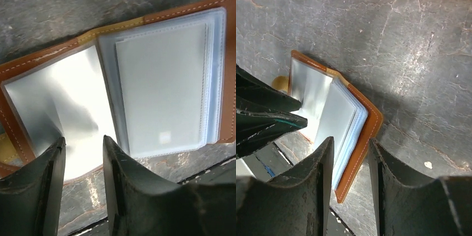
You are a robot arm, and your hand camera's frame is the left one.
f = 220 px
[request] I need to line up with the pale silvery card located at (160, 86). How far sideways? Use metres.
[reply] Something like 0.049 m to the right.
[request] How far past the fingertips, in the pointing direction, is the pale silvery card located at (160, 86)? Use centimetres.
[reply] 2.0 cm along the approach axis.
